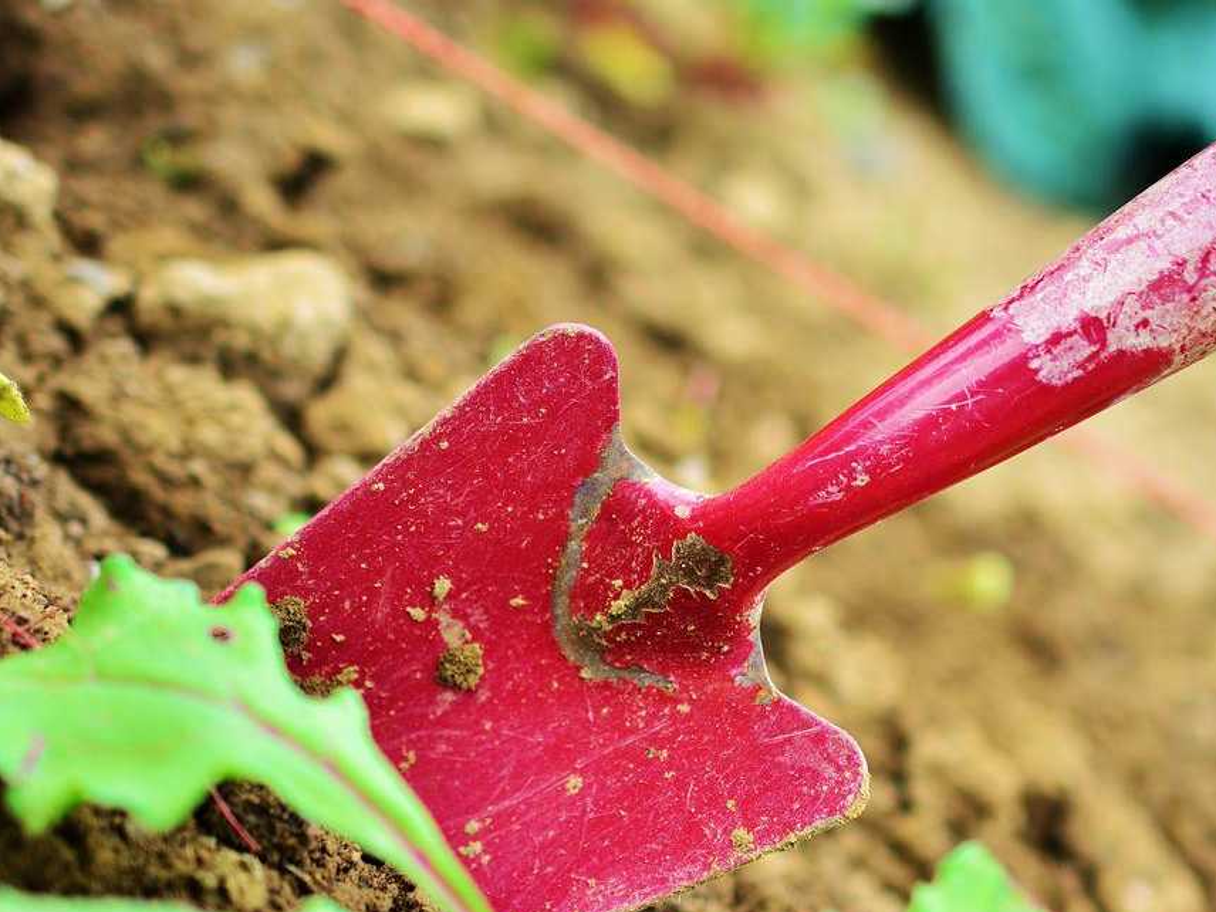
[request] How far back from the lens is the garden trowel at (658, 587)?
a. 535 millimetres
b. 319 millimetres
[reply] b
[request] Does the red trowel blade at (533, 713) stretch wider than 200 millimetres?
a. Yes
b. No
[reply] b
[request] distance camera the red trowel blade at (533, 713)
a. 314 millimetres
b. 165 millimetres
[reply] a
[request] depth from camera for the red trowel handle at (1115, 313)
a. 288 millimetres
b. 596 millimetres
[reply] a
